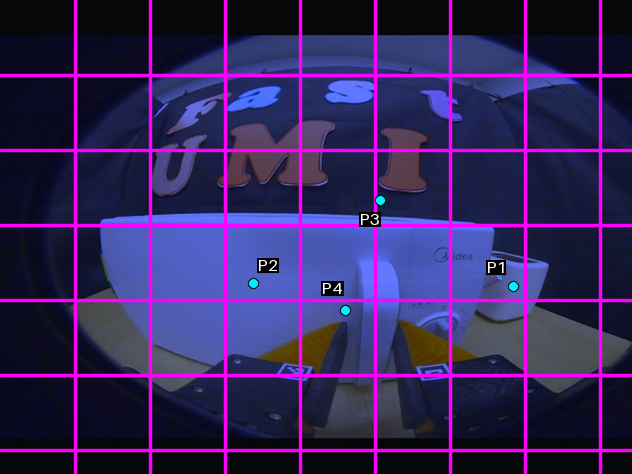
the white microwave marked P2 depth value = 136 millimeters
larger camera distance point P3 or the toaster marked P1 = point P3
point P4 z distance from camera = 132 millimeters
